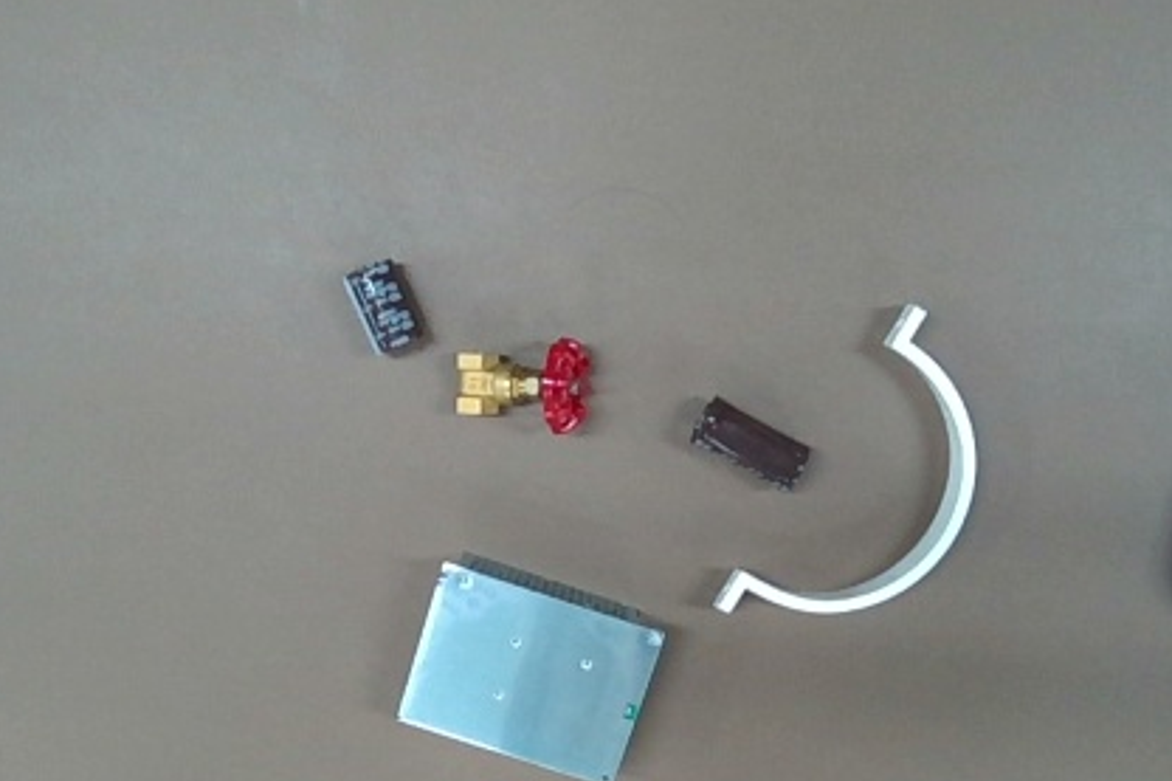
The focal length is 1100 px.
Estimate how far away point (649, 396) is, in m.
0.62
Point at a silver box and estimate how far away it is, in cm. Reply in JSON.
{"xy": [533, 669], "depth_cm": 61.7}
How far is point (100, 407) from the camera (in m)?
0.64
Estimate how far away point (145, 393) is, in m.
0.64
